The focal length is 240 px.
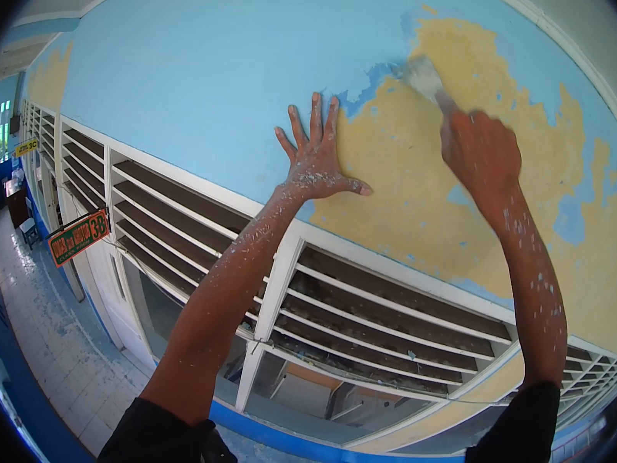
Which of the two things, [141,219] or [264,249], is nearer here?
[264,249]

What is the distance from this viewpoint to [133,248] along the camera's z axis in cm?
77.7

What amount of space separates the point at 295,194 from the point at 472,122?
0.246 m

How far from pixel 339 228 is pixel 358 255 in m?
0.068

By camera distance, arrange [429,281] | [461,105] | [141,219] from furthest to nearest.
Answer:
[141,219] → [429,281] → [461,105]

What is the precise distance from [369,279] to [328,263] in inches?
4.21

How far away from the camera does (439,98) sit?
0.785ft

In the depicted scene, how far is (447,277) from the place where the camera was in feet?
1.411

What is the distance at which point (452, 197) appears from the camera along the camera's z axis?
0.369 metres

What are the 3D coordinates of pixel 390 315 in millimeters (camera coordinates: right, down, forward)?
(220, 232, 592)

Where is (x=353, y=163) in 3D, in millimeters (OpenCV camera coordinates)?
(77, -118, 395)

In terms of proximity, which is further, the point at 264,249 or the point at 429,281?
the point at 429,281

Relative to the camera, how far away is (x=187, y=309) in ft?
0.720

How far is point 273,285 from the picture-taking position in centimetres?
57.9

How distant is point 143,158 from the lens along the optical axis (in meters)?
0.545

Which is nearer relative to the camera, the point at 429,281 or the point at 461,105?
the point at 461,105

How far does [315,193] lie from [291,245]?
0.182m

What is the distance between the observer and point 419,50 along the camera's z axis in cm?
27.6

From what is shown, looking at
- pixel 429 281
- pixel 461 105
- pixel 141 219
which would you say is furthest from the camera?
pixel 141 219

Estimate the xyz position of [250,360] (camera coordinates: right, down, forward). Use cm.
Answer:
(-22.8, 50.3, 80.6)

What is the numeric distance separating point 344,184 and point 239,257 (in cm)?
20.9

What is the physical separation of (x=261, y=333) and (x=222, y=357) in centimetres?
48.4

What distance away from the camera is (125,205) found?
70.0 cm
